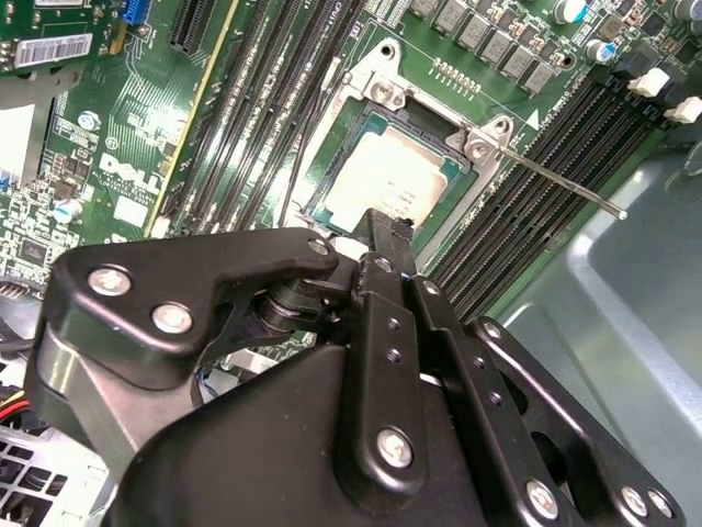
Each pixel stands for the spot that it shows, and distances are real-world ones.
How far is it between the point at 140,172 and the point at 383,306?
0.143 metres

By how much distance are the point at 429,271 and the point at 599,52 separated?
11.2cm

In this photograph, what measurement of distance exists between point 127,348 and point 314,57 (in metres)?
0.136

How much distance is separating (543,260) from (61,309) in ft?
0.657

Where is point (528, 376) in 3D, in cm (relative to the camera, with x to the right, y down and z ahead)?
(4.5, 2.9, 10.8)

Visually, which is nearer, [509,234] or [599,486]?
[599,486]

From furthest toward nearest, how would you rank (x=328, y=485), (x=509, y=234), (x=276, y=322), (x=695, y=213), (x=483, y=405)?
(x=509, y=234), (x=695, y=213), (x=276, y=322), (x=483, y=405), (x=328, y=485)

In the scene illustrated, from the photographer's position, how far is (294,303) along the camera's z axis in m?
0.109

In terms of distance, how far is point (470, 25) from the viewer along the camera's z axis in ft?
0.505

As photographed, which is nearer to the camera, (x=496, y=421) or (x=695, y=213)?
(x=496, y=421)

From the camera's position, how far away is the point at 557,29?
0.160 meters

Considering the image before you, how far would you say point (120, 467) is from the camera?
6.2cm

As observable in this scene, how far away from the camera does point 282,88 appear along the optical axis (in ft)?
0.555

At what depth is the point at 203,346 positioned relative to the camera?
7.0 cm

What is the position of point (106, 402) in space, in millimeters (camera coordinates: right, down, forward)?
(-35, 21, 63)

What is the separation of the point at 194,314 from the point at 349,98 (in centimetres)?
12.7

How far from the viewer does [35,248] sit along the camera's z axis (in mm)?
208

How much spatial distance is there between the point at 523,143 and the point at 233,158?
0.123 meters

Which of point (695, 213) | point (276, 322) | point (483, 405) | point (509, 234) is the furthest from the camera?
point (509, 234)

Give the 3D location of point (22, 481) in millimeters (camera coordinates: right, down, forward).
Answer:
(-164, 110, 216)

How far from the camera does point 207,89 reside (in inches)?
5.67

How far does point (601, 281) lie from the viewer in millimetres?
185

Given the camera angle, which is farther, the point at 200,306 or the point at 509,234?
the point at 509,234
